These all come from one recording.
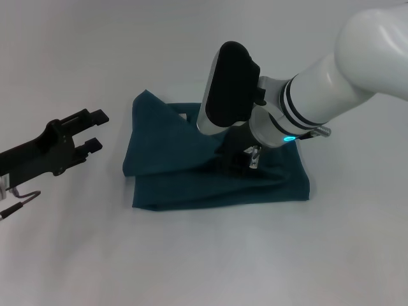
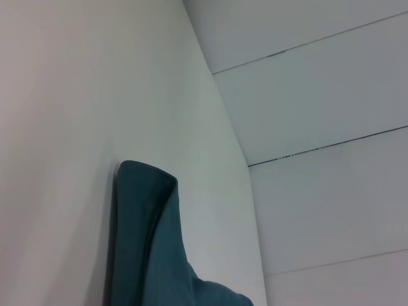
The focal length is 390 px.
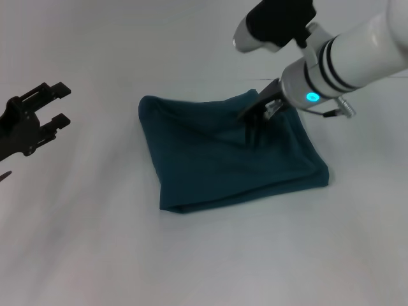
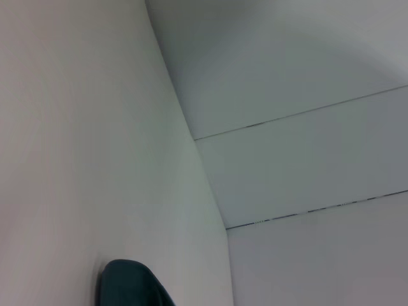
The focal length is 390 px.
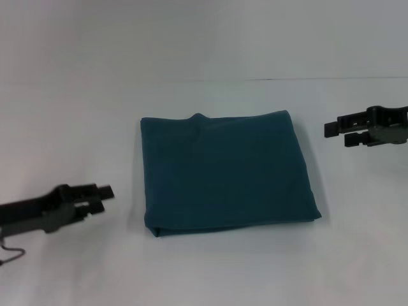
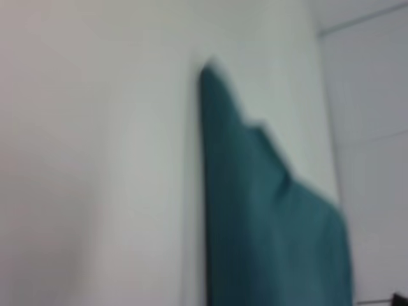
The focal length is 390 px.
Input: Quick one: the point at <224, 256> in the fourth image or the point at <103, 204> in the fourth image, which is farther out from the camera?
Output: The point at <224, 256> in the fourth image
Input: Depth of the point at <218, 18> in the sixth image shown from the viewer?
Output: Approx. 40.6 centimetres
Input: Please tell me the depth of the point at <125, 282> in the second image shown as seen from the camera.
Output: Approx. 29.4 centimetres
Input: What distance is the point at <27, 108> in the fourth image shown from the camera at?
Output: Approx. 30.7 centimetres
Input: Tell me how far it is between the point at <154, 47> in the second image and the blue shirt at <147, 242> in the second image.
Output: Approx. 33.3 centimetres
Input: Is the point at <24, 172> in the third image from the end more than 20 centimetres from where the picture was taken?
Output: Yes
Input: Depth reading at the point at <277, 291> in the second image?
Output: Approx. 98.4 centimetres
